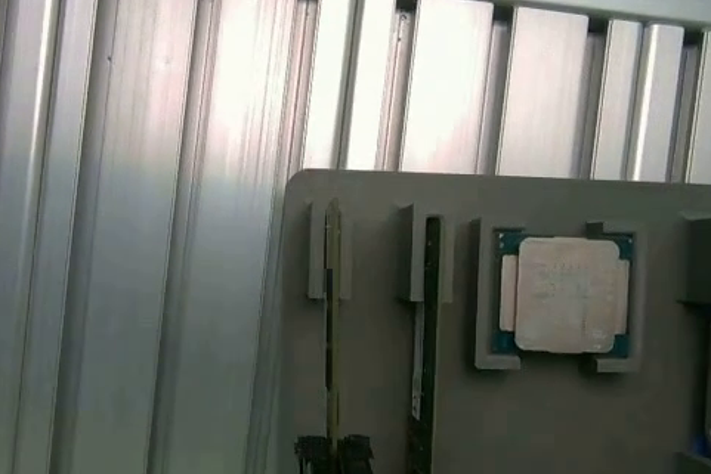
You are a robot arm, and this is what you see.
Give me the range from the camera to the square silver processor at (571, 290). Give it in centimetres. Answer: about 21.8 centimeters
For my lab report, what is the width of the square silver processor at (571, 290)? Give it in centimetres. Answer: about 4.4 centimeters
